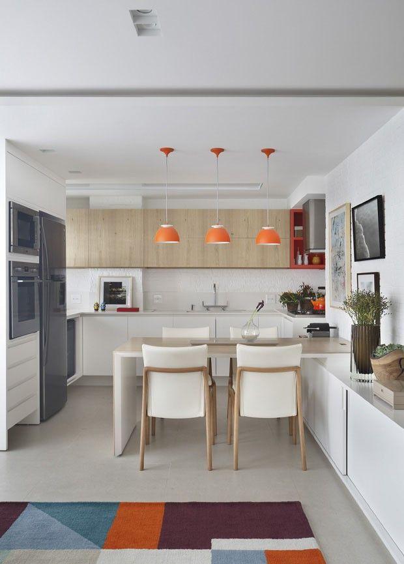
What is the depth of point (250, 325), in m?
4.516
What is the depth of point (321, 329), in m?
5.133
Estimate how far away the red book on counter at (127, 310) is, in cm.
698.6
